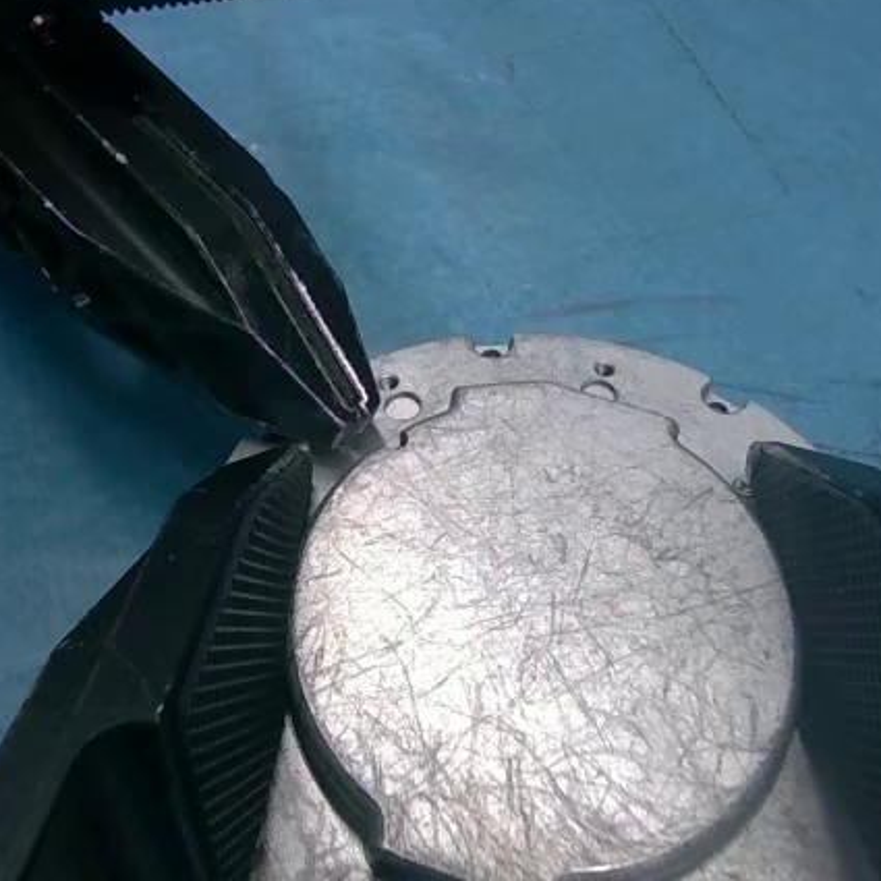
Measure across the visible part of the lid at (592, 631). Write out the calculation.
True size ≈ 5.3 cm
Opposite edges: (293, 631), (790, 631)
Apparent size = 790 − 293 = 497 px
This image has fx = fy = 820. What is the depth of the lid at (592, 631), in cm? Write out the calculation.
Depth = focal length × true size / apparent size = 820 × 5.3 / 497 = 8.7 cm
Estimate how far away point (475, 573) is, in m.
0.090
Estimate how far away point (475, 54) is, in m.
0.200
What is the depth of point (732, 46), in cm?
21.3
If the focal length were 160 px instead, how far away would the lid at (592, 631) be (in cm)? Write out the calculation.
Depth = focal length × true size / apparent size = 160 × 5.3 / 497 = 1.7 cm
